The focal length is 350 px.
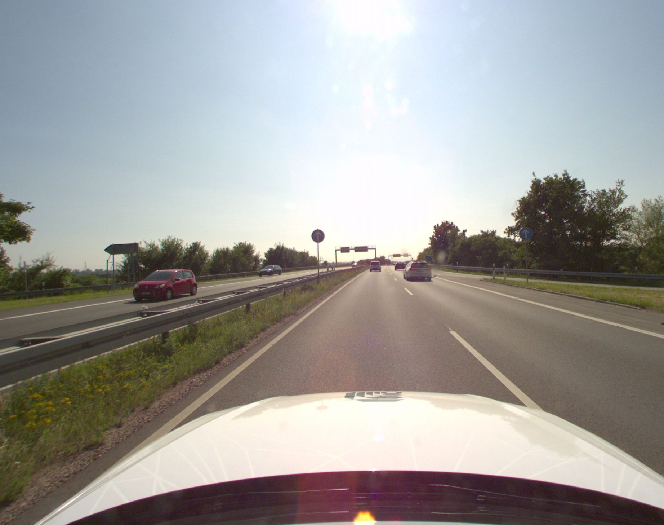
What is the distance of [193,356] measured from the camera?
554cm

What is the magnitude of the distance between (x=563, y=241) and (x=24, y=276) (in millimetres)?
45581

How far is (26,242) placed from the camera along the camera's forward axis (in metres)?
20.1

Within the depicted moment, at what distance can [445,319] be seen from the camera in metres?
8.61

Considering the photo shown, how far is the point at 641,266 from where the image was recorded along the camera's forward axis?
2561 centimetres

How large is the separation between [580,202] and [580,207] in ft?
1.89

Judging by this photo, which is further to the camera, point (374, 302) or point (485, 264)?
point (485, 264)

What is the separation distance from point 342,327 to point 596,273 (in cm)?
2613

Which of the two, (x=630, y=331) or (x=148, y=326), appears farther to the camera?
(x=630, y=331)

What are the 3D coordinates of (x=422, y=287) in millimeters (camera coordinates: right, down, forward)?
(5151, 1354, 19106)

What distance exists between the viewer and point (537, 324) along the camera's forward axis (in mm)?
7549

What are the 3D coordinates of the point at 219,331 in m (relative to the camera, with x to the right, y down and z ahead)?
(-2.07, 1.28, 6.86)

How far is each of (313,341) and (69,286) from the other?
3880cm

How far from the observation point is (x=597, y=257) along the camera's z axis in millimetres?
27950

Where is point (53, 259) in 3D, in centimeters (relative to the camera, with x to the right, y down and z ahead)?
(-2565, -25, 3565)

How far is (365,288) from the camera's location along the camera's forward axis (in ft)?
61.9

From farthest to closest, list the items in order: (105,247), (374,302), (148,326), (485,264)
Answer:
1. (485,264)
2. (105,247)
3. (374,302)
4. (148,326)

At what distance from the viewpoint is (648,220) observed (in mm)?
34612

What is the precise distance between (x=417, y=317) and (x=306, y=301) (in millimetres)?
4996

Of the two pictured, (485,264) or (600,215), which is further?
(485,264)

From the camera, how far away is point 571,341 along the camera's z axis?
5.92 meters

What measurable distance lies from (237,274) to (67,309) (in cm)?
3430

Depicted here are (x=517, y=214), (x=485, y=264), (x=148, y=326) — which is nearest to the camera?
(x=148, y=326)
